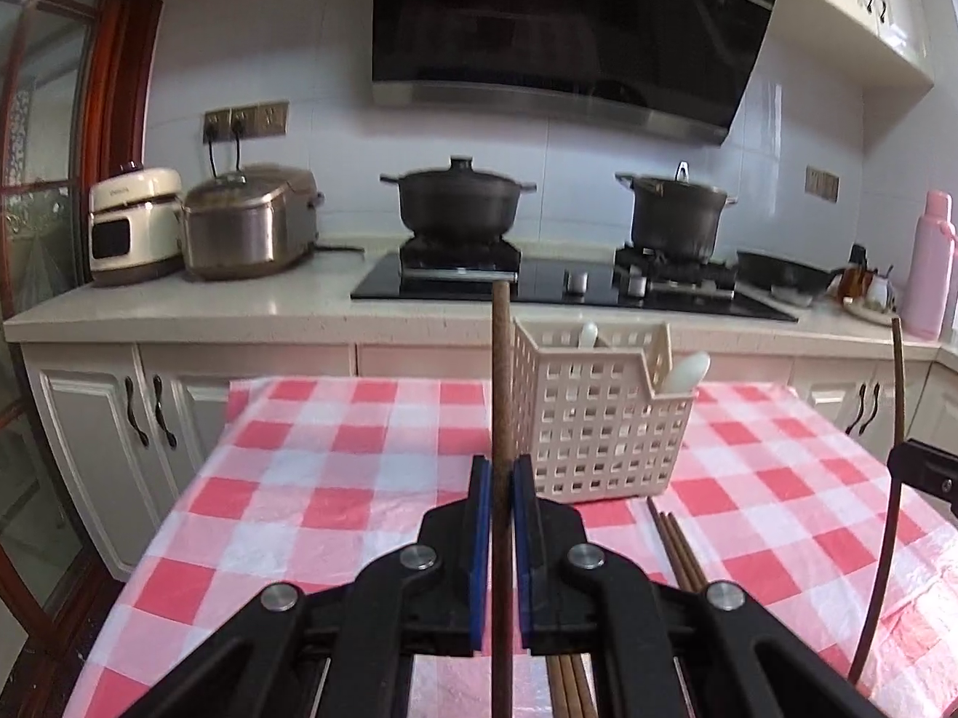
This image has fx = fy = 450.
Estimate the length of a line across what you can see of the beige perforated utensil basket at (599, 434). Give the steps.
Physical span ≈ 15.8 cm
Edges: (600, 498), (603, 323)
Span in the image = √((603 − 600)² + (498 − 323)²) = 175 px
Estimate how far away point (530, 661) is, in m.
0.229
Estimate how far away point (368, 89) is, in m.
0.942
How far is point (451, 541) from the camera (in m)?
0.078
